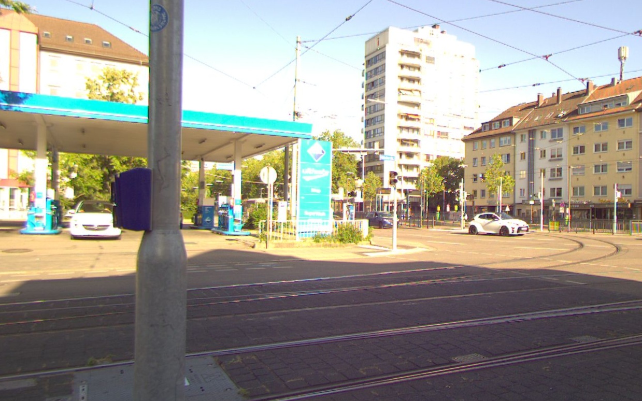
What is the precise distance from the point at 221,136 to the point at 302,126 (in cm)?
504

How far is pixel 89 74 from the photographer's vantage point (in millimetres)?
59453

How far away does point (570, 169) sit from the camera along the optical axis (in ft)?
224

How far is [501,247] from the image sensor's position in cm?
1830

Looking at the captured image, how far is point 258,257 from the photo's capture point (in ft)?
50.0

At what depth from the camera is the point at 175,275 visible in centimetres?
1071

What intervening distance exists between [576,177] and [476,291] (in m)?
67.7

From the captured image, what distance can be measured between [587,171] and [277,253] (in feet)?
204

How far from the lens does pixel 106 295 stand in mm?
7985

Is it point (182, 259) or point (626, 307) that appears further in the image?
point (182, 259)

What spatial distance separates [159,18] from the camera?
1.75 metres

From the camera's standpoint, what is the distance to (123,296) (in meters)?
7.98

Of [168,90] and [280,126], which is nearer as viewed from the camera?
[168,90]

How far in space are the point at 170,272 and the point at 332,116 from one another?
23361 mm

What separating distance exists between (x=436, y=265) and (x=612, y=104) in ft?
207

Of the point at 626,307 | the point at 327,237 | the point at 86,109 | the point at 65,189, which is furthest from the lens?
the point at 65,189

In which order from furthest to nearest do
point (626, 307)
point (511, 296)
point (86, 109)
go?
1. point (86, 109)
2. point (511, 296)
3. point (626, 307)

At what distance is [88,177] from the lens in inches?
1889

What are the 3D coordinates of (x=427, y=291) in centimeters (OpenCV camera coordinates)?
(170, 141, 800)

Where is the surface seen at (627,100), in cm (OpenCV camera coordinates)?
(3862, -1223, 6036)

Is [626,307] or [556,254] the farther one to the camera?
[556,254]

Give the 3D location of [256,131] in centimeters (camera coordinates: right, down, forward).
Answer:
(-299, -312, 2483)

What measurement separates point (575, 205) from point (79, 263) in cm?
7095
